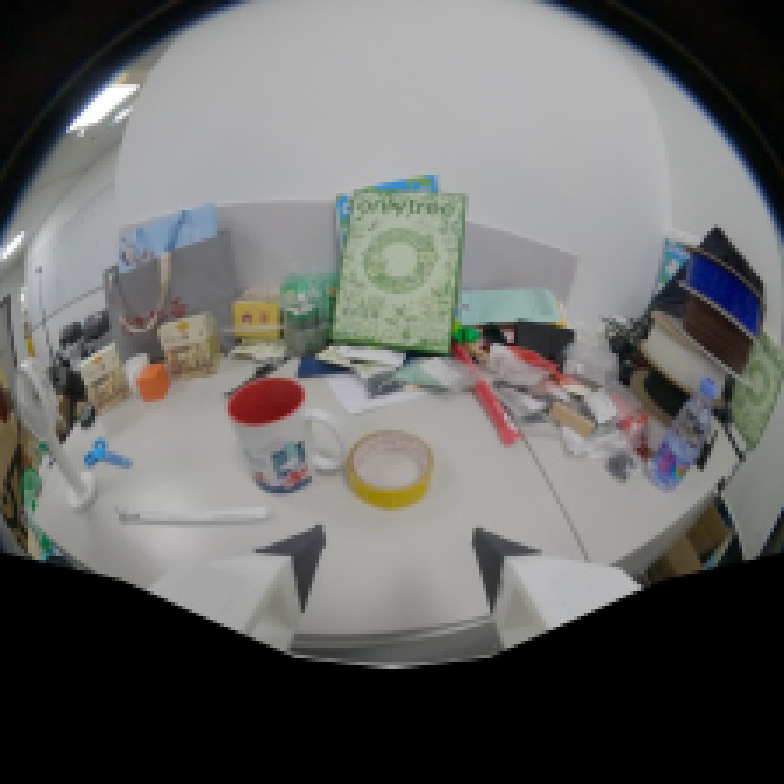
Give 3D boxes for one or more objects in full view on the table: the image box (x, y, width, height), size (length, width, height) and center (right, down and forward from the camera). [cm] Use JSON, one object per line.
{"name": "yellow tape roll", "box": [346, 430, 88, 81], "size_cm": [8.8, 8.7, 3.2], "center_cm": [-0.1, 8.1, 30.9]}

